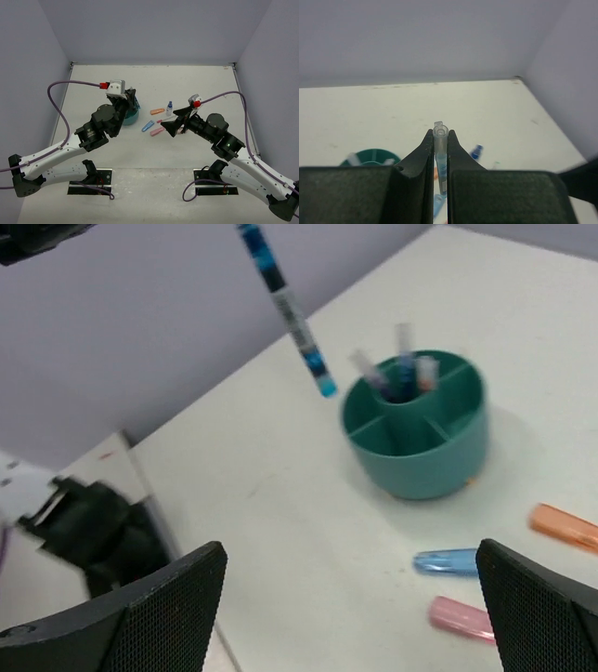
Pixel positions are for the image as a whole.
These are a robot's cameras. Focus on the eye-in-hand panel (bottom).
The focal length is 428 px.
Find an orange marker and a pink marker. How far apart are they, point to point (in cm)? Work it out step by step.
Orange marker: at (578, 530), depth ≈ 38.5 cm
Pink marker: at (463, 617), depth ≈ 37.3 cm
Difference in the image plane ≈ 13.1 cm
Depth difference = 38.5 − 37.3 = 1.2 cm
Total distance = √(difference in the image plane² + depth difference²) = √(13.1² + 1.2²) = 13.2 cm
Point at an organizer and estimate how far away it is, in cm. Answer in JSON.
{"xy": [423, 468], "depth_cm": 39.8}
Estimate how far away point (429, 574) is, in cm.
41.8
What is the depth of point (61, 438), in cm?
67.1
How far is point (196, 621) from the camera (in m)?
0.121
